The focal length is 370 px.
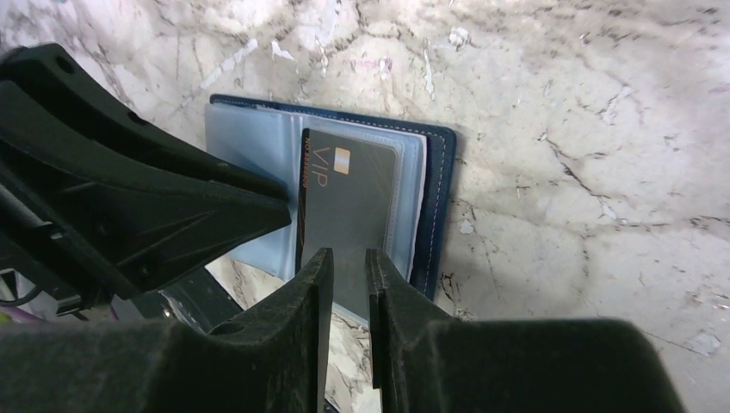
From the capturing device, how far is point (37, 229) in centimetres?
14.5

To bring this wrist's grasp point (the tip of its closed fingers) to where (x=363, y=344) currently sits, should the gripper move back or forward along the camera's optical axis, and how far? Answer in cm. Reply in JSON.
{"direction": "forward", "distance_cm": 5.5}

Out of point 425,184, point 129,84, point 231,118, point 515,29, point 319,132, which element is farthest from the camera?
point 129,84

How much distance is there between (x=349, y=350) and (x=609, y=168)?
0.516 feet

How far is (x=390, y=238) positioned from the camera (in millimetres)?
169

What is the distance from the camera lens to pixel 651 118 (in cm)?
11.1

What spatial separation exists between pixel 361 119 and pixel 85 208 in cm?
12.1

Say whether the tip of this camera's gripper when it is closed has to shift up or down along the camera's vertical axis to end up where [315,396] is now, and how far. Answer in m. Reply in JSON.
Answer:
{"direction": "down", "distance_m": 0.026}

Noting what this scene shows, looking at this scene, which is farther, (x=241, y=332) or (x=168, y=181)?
(x=168, y=181)

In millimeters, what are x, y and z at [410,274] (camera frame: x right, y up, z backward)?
(19, -29, -167)

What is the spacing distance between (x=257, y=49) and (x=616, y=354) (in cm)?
21.4

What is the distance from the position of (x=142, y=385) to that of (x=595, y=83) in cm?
13.7

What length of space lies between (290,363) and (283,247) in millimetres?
160

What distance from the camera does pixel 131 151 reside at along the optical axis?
0.17 meters

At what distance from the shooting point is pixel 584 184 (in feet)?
0.41

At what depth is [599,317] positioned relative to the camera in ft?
0.43

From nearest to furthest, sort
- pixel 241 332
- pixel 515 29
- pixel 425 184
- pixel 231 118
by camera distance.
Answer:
pixel 241 332, pixel 515 29, pixel 425 184, pixel 231 118

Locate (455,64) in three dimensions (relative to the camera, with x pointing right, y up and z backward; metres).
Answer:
(0.034, 0.055, -0.142)

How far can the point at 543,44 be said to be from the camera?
0.12 metres

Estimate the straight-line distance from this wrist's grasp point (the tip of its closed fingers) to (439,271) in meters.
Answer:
0.04

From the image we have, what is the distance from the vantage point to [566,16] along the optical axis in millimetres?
118

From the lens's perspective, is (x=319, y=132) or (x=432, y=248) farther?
(x=319, y=132)

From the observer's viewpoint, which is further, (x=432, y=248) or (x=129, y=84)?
(x=129, y=84)

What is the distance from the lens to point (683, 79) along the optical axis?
0.344 ft

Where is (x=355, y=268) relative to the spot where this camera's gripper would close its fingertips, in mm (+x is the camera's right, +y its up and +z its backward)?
(1, -11, -36)

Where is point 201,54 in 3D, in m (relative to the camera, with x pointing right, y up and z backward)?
(-0.105, 0.097, -0.232)

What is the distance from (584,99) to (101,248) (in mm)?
192
